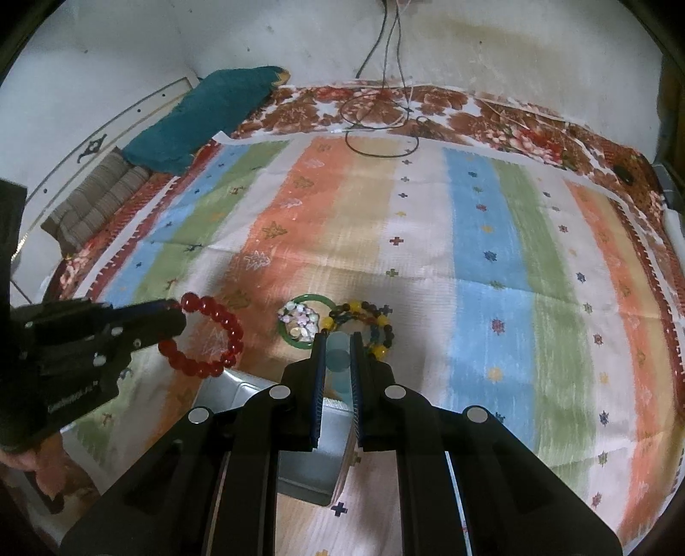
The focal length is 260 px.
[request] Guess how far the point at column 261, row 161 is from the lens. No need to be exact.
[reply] I'd estimate 56 centimetres.
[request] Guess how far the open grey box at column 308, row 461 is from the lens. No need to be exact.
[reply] I'd estimate 21 centimetres.
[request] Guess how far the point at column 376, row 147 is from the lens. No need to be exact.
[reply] I'd estimate 54 centimetres.
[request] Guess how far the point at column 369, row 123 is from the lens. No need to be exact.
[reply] I'd estimate 62 centimetres.
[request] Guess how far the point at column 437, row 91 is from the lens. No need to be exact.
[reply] I'd estimate 66 centimetres.
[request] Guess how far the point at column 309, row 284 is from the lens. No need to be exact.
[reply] I'd estimate 34 centimetres.
